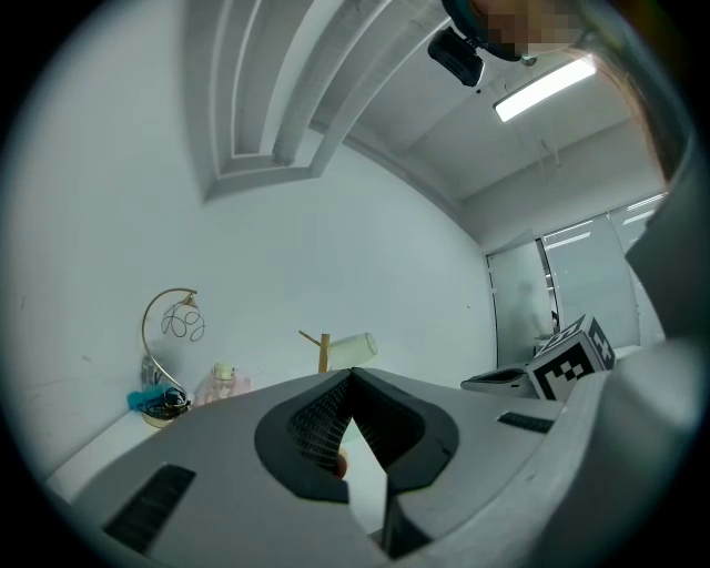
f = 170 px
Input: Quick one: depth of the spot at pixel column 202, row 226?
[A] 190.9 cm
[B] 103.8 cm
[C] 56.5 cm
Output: C
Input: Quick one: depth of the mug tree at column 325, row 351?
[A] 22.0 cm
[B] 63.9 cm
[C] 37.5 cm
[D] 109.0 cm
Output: C
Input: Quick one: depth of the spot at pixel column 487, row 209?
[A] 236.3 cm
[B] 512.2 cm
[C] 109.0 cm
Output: A
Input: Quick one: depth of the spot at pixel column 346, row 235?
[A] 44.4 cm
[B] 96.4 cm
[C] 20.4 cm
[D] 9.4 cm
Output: B
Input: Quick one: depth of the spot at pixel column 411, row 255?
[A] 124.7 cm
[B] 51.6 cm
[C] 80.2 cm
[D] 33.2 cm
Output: A
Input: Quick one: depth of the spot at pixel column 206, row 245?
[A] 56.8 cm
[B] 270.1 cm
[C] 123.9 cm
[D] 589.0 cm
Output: A
